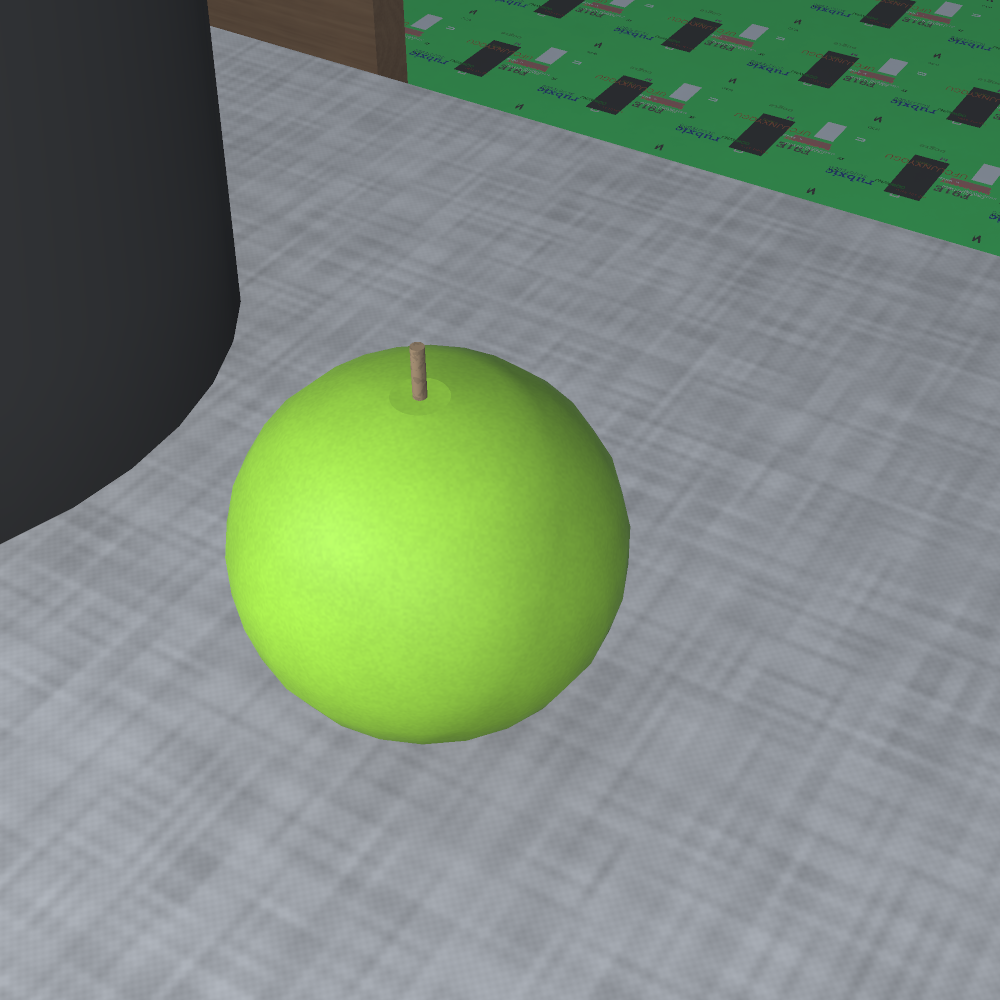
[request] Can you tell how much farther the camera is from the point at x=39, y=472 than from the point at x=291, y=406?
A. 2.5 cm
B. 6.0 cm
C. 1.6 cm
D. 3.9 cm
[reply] B.
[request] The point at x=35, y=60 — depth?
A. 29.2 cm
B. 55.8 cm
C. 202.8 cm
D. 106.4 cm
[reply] A.
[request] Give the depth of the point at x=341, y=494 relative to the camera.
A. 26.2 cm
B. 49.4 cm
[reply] A.
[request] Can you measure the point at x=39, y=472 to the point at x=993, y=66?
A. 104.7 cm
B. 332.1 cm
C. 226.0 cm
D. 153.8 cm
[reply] C.
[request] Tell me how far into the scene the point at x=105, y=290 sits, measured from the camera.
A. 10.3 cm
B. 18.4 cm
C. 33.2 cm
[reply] C.
